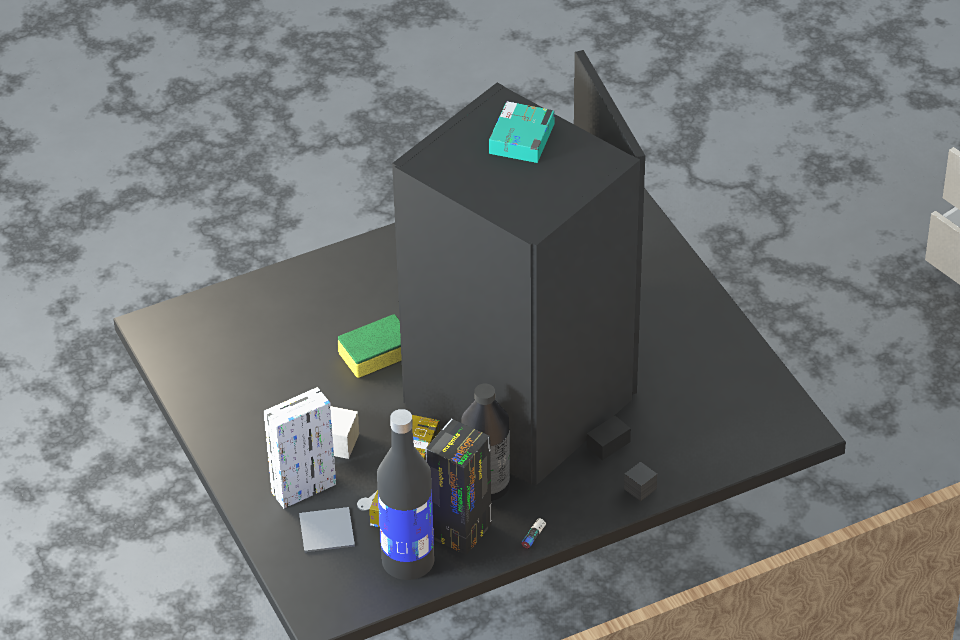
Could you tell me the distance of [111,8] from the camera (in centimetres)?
613.8

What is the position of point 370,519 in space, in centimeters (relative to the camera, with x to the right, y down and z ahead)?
(-16.0, 29.1, 420.9)

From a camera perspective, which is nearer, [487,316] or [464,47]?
[487,316]

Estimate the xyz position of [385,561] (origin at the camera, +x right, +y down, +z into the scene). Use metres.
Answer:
(-0.136, 0.347, 4.142)

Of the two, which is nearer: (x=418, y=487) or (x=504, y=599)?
(x=418, y=487)

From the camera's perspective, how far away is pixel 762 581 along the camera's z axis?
3906mm

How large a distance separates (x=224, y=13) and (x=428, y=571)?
226.1 centimetres

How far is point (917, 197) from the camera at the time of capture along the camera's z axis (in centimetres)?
568.4

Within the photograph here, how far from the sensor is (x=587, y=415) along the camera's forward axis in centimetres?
429.6

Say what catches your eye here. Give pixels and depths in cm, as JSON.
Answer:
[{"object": "cube", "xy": [640, 481], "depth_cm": 422.7}, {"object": "battery", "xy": [533, 533], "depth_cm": 418.6}]

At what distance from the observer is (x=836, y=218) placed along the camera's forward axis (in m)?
5.644

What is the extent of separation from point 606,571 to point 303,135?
4.237ft

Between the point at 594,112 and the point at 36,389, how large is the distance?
1576mm

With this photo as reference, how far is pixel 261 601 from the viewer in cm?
497.9

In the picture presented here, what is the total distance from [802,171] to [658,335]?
4.413 feet

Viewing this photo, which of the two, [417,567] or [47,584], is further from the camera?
[47,584]

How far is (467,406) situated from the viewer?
426.9 centimetres

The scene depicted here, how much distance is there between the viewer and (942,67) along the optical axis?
19.564 feet
